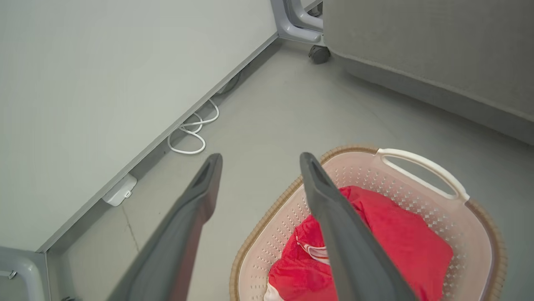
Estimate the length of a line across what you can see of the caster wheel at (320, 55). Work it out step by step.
True size ≈ 6.7 cm
Endpoints: (308, 53), (329, 57)
Apparent size = √((329 - 308)² + (57 - 53)²) = 21 px
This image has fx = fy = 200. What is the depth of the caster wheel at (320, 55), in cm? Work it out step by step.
Distance from the camera = focal length × true size / apparent size = 200 × 6.7 / 21 = 63.8 cm
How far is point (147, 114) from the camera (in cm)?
51.3
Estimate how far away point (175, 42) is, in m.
0.477
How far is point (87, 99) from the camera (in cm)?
40.8
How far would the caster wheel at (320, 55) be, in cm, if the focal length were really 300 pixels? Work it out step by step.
Distance from the camera = focal length × true size / apparent size = 300 × 6.7 / 21 = 95.7 cm
